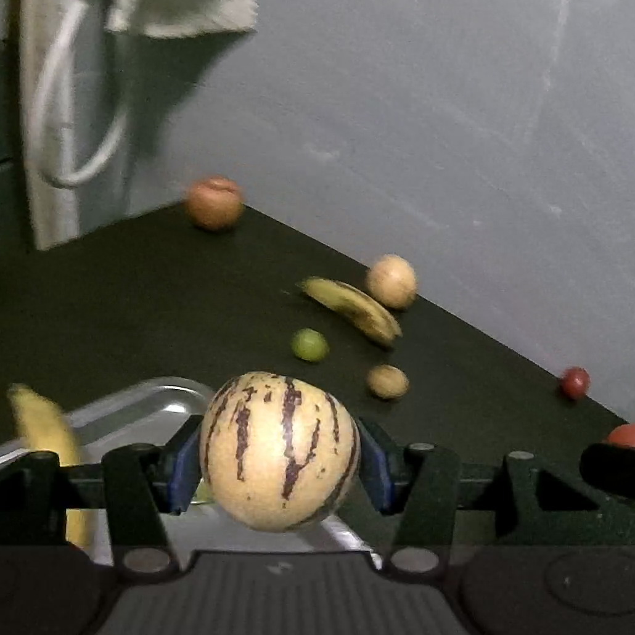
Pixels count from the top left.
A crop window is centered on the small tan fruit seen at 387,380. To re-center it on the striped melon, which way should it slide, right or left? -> left
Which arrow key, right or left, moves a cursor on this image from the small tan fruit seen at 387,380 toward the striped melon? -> left
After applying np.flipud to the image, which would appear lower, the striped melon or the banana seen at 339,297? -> the banana
